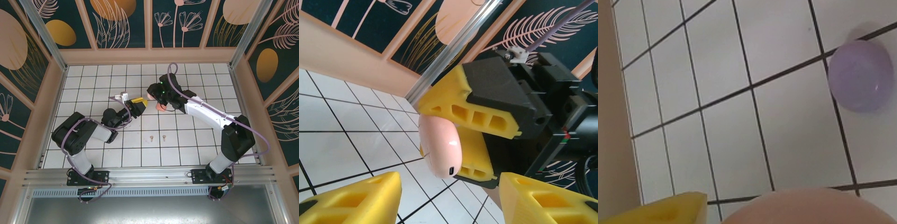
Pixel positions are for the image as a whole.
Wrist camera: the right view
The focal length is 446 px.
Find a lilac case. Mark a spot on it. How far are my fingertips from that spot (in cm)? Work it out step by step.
Where the fingertips would meet: pixel (810, 212), depth ≈ 9.3 cm
Lilac case: pixel (861, 76), depth ≈ 29.6 cm
Ahead = object depth − fingertip depth = 29.6 − 9.3 = 20.3 cm
Right of the fingertips ≈ 3.8 cm
Down from the fingertips ≈ -1.6 cm
Straight-line distance = √(ahead² + right² + down²) = √(20.3² + 3.8² + (-1.6)²) = 20.7 cm
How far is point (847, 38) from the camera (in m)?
0.33
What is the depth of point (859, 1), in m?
0.32
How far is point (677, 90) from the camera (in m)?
0.53
